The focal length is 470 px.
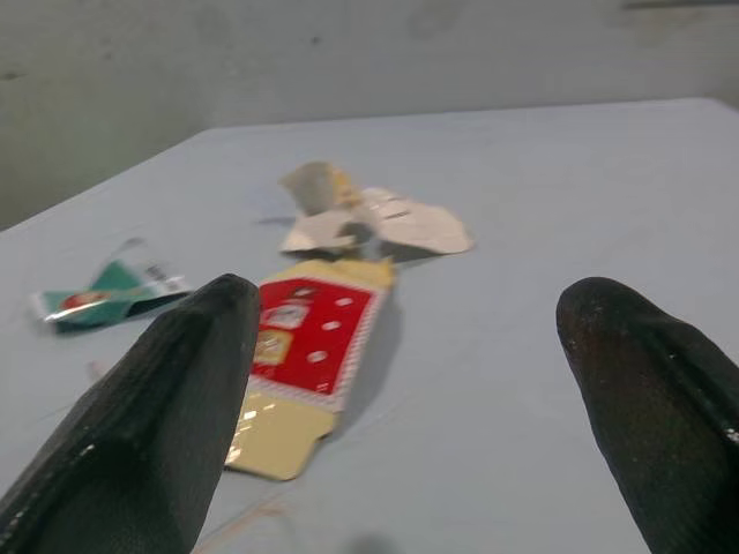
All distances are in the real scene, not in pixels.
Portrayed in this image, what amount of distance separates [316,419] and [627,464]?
138 mm

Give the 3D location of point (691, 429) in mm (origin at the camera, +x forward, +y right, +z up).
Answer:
(63, 44, -22)

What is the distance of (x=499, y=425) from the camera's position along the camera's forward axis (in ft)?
0.629

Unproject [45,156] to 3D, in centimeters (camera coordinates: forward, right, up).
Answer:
(90.1, -62.6, 22.1)

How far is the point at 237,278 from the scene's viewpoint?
0.096 m

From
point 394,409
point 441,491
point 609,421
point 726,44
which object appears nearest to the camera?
point 609,421

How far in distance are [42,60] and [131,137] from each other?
0.639 feet

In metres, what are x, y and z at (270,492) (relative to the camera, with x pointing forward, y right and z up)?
(0.174, -0.037, -0.084)

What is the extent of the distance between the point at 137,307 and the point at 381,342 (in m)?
0.160

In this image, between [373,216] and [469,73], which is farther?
[469,73]

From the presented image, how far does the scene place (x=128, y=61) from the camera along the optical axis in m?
0.821

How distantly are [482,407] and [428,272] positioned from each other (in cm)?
12.0

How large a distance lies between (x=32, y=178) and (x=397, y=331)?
985 millimetres

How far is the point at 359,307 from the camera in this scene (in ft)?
0.814

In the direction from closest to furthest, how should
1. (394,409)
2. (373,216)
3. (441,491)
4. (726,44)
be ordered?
(441,491) < (394,409) < (373,216) < (726,44)

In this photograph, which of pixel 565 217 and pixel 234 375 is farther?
pixel 565 217

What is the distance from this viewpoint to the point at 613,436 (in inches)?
3.17

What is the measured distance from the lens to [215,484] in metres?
0.079

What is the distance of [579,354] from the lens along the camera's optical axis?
9.1 centimetres

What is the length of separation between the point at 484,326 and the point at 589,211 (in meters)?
0.176

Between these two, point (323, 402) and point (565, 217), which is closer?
point (323, 402)

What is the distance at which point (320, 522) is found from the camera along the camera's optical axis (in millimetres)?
162

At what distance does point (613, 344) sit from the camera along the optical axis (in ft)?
0.260
